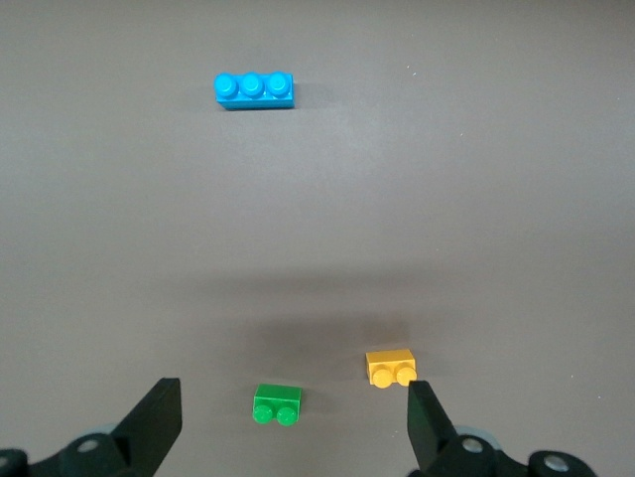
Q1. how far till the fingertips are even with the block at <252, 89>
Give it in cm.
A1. Approx. 32.1 centimetres.

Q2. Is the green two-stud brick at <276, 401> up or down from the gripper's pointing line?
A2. You'd move down.

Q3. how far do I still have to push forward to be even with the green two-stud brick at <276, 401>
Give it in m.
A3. I'd say 0.339 metres.

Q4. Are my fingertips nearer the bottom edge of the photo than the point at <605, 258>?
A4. Yes.

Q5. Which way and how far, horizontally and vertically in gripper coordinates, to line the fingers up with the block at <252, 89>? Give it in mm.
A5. The gripper should go 73 millimetres left and 220 millimetres up.

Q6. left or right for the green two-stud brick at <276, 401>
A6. Left for the green two-stud brick at <276, 401>.

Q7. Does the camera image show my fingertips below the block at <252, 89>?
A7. Yes.

